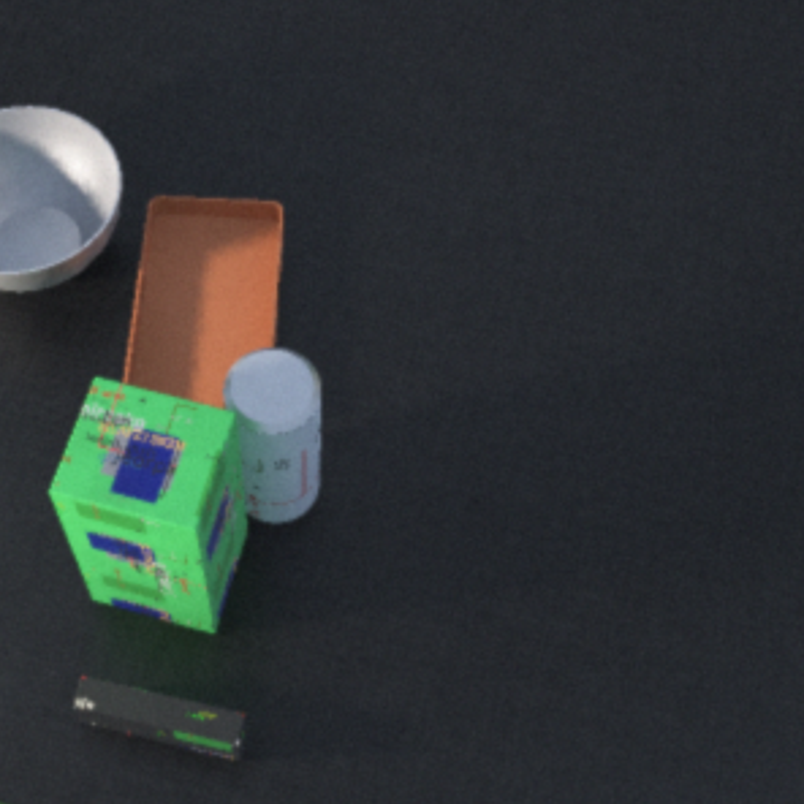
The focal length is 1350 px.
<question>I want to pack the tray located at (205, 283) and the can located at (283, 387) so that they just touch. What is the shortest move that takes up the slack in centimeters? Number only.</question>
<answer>0.8</answer>
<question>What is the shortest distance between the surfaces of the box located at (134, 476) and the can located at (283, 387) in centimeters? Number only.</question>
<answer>0.8</answer>
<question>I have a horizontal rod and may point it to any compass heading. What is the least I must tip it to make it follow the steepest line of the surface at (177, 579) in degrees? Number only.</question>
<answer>90</answer>
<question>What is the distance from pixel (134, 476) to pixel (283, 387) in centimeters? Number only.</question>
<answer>10.3</answer>
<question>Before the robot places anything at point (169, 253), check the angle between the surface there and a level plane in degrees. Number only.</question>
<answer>0</answer>
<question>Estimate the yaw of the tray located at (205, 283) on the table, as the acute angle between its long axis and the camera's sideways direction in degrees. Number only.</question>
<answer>89</answer>
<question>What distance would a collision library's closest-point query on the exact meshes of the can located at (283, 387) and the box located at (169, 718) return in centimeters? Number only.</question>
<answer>12.2</answer>
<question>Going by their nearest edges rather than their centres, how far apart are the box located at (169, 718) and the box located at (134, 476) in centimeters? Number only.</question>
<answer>4.9</answer>
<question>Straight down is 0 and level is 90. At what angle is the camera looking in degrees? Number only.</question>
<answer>27</answer>
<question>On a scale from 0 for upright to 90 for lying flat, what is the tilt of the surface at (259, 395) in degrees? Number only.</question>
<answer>90</answer>
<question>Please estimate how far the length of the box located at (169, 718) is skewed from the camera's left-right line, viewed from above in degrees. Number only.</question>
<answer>11</answer>
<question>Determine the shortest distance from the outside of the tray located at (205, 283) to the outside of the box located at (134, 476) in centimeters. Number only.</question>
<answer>4.6</answer>
